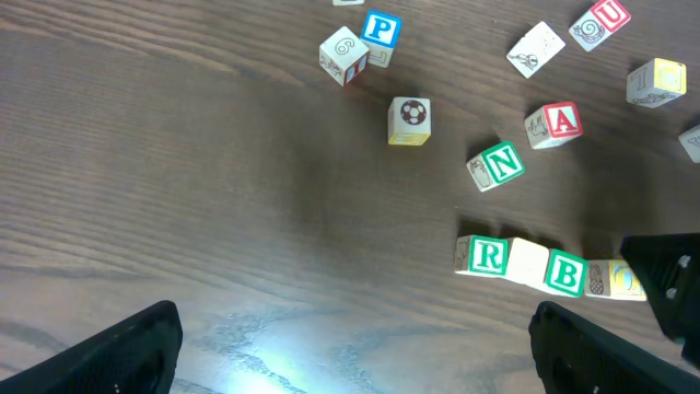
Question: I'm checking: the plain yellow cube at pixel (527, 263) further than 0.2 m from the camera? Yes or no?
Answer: yes

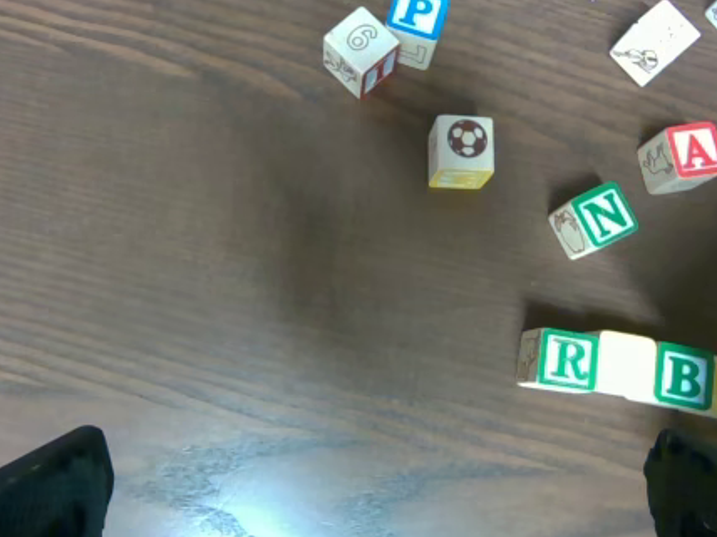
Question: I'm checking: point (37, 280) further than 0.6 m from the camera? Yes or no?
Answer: no

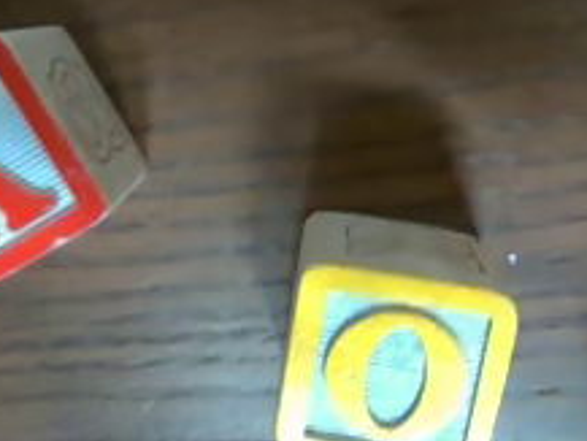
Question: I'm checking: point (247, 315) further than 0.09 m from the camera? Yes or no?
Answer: yes

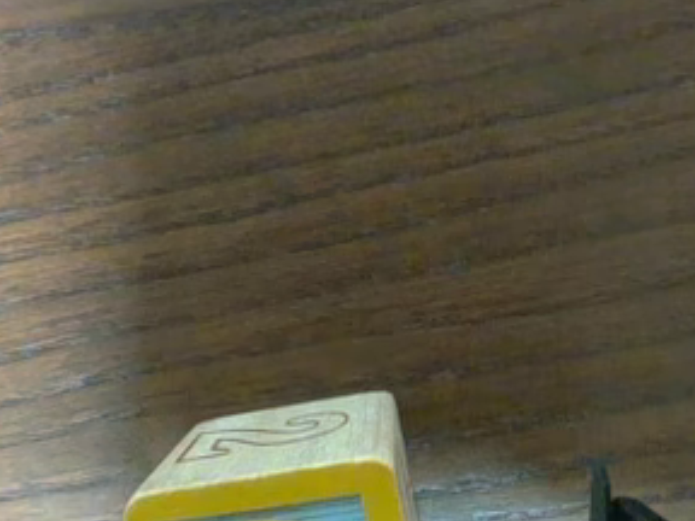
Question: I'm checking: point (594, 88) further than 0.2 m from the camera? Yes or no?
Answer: no

